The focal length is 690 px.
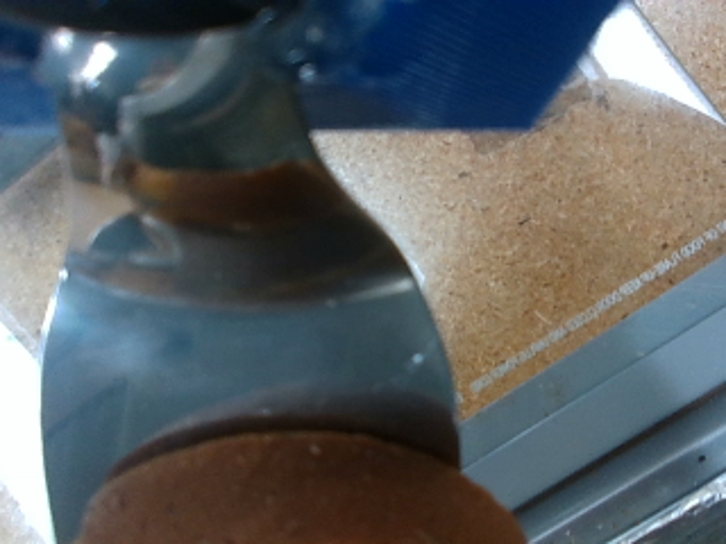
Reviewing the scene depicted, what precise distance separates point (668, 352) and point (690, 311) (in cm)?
1.1

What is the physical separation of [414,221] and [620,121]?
0.072 m

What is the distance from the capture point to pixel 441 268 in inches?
9.13

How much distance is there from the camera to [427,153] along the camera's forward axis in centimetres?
22.9

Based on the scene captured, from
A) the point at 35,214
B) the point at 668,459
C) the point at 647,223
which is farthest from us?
the point at 35,214

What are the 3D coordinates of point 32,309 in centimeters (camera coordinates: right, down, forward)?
(-12.5, 1.5, 25.7)

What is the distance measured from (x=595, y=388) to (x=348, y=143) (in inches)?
4.58

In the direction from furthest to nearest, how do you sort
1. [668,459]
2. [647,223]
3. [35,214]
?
[35,214] > [647,223] > [668,459]

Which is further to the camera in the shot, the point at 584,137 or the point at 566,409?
the point at 584,137

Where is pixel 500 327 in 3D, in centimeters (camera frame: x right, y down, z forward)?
(4.2, 2.0, 23.1)

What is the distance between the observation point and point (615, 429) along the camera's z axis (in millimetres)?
158

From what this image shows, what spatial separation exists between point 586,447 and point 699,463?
0.94 inches

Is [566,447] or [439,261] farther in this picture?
[439,261]

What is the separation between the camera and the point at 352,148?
0.762ft

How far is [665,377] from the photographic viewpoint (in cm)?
15.7

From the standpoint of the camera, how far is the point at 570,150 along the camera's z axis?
0.727 feet

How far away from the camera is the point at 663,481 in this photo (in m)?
0.147

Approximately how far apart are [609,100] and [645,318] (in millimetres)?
87

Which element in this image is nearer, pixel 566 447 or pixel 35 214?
pixel 566 447

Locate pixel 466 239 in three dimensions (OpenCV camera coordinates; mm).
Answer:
(31, -10, 230)

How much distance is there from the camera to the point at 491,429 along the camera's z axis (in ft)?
0.548

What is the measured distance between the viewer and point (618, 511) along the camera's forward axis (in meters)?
0.148
